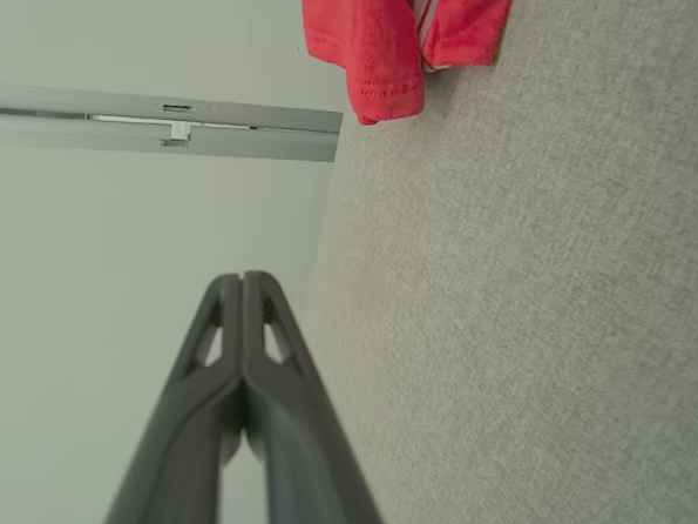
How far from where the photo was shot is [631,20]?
17.4 cm

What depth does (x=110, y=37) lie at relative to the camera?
0.52m

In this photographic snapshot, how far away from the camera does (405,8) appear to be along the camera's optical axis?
0.764 ft

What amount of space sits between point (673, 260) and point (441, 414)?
125 millimetres

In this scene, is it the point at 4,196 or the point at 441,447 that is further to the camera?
the point at 4,196

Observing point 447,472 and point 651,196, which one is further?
point 447,472

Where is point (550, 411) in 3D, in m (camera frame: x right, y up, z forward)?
(0.063, -0.048, 0.206)

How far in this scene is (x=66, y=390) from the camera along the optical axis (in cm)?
70.9

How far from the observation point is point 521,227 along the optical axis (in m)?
0.22

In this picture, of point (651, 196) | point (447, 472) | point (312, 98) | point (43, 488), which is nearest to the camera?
point (651, 196)

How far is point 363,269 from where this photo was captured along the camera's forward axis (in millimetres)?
345

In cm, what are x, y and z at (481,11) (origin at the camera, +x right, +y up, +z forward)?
(4.7, 9.1, 22.1)

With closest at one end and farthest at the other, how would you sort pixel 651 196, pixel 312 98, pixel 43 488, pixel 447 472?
pixel 651 196
pixel 447 472
pixel 312 98
pixel 43 488

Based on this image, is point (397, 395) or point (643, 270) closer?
point (643, 270)

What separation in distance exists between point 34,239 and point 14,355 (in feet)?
0.56

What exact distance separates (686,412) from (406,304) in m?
0.14

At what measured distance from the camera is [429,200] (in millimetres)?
271

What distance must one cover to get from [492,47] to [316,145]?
0.46 metres

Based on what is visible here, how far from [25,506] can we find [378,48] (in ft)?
2.71

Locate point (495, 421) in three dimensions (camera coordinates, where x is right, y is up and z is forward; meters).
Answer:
(0.052, -0.058, 0.232)

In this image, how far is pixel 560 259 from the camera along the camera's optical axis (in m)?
0.20

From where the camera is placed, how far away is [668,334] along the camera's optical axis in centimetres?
16.9

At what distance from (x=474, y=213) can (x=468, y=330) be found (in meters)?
0.05
